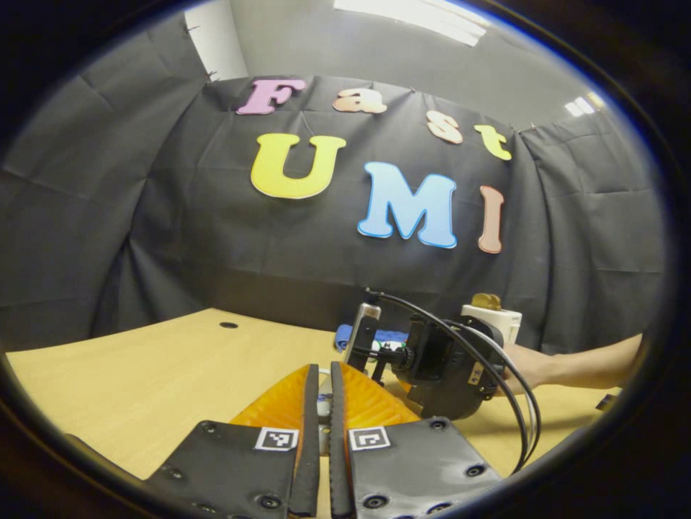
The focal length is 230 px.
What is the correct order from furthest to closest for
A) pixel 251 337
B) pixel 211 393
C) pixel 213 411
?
pixel 251 337, pixel 211 393, pixel 213 411

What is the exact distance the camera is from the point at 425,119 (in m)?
0.873

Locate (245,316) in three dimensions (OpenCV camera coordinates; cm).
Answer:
(-35.3, 23.3, 74.2)

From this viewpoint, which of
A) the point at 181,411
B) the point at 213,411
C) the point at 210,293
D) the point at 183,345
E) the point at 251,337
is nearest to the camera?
the point at 181,411

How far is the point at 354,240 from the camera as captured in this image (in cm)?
75.5

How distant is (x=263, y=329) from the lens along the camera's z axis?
646 mm

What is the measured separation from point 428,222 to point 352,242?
11.53 inches

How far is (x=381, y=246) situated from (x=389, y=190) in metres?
0.233

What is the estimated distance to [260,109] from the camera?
0.817 metres

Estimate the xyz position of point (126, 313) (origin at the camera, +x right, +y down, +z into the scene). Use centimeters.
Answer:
(-87.8, 24.8, 58.3)

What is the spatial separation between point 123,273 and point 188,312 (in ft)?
1.172

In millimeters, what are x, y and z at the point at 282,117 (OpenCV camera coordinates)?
(-257, -723, 811)

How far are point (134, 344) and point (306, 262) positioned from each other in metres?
0.574

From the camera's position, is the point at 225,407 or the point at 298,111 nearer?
the point at 225,407

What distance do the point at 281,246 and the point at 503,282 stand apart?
0.901 metres

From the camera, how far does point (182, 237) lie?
68.4 centimetres

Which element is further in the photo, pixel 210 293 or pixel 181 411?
pixel 210 293

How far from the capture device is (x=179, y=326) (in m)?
0.492

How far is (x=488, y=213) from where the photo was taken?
823 mm

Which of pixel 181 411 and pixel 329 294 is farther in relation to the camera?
pixel 329 294

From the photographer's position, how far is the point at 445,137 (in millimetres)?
858

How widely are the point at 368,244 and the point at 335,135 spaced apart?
1.765ft

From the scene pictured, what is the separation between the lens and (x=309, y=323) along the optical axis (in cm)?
75.0
